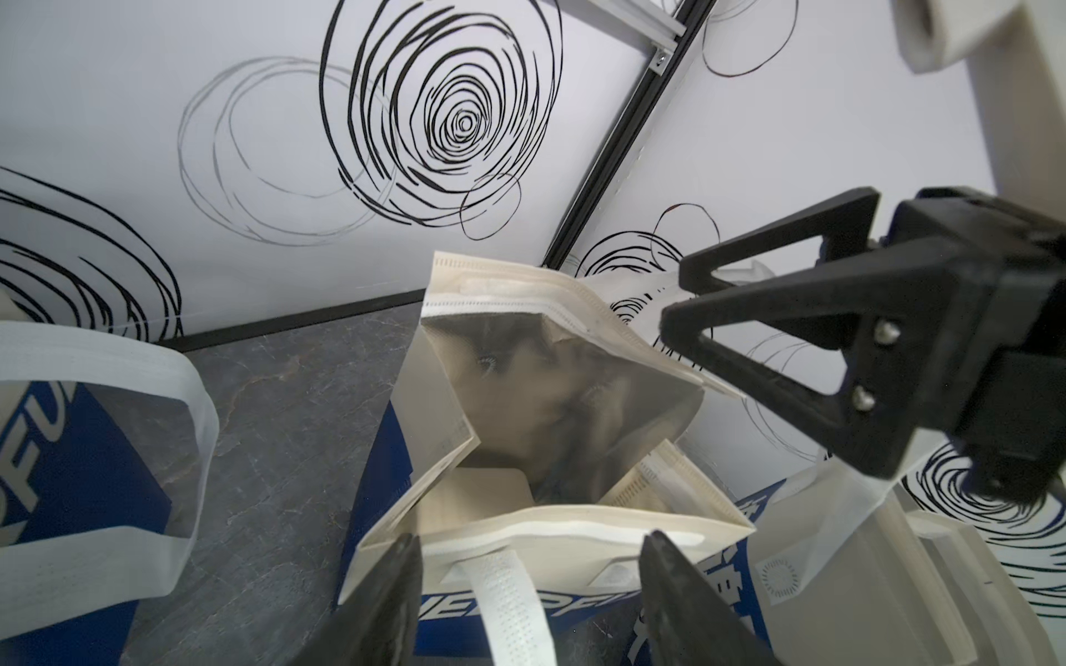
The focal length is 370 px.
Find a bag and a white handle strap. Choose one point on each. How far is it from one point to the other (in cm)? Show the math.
Bag: pixel (109, 579), depth ≈ 13.4 cm
White handle strap: pixel (505, 593), depth ≈ 12.6 cm
Difference in the image plane ≈ 14.4 cm
Depth difference = 13.4 - 12.6 = 0.8 cm
Total distance = sqrt(difference in the image plane^2 + depth difference^2) = sqrt(14.4^2 + 0.8^2) = 14.4 cm
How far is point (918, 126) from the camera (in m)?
0.428
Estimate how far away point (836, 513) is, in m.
0.243
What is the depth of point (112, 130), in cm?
28.4
